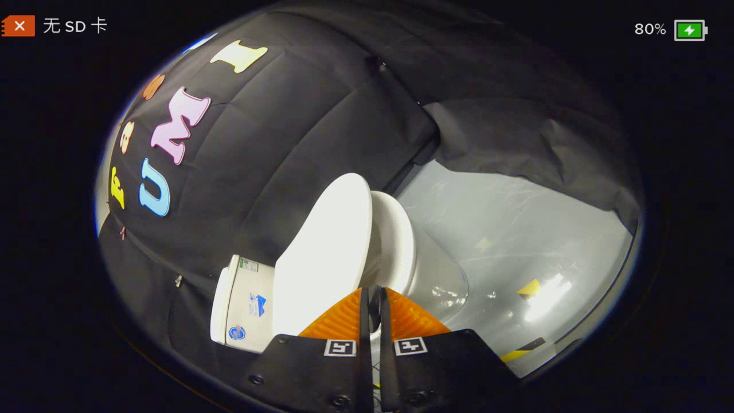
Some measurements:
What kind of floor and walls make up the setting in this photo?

It is a shiny pale grey floor with walls draped in black cloth.

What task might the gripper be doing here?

Possibly cleaning or handling a toilet

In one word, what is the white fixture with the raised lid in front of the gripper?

Toilet

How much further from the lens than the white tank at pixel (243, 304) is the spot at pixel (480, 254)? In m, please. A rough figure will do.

Close to 0.30 m.

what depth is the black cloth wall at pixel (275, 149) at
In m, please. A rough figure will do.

The camera is 0.66 m from the black cloth wall at pixel (275, 149).

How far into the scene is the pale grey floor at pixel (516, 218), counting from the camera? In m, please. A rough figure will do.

Around 0.60 m.

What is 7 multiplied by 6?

Forty-two

